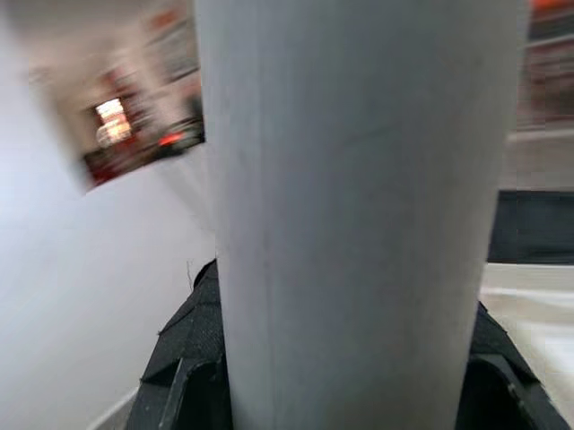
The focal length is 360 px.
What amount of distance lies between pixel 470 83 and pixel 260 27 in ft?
0.091

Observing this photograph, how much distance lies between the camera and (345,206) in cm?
4.9

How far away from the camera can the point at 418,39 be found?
1.71 inches

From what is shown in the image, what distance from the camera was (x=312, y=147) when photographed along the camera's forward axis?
0.048 m

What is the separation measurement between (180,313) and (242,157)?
0.124 ft

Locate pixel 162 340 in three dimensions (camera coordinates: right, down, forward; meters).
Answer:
(-0.023, 0.024, 0.067)

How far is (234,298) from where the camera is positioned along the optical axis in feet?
0.185

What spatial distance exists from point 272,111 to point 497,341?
0.059 metres

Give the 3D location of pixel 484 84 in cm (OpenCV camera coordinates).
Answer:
(2.5, -1.7, 4.7)

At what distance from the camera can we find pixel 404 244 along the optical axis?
0.051 meters

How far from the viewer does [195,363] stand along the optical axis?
60 millimetres

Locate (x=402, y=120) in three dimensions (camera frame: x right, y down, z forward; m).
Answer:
(0.014, -0.012, 0.046)

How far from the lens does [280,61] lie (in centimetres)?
4.6

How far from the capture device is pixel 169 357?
62mm

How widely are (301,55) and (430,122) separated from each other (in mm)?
18

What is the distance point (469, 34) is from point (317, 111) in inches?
0.81

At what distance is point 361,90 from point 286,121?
0.034 feet

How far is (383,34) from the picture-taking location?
43 mm
